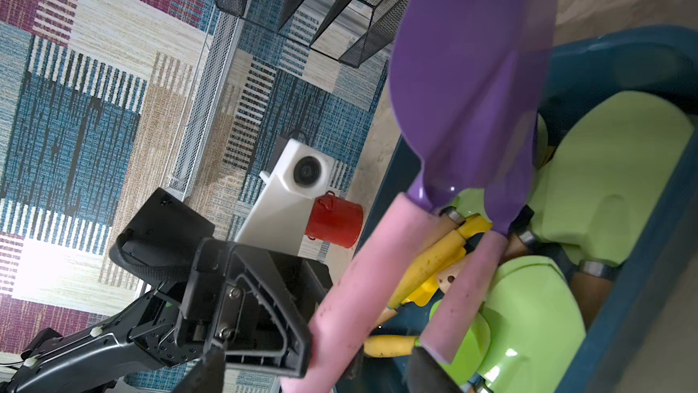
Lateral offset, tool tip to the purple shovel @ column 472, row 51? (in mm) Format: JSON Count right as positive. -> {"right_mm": 47}
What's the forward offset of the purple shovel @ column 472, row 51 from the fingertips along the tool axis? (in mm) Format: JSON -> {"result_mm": 32}
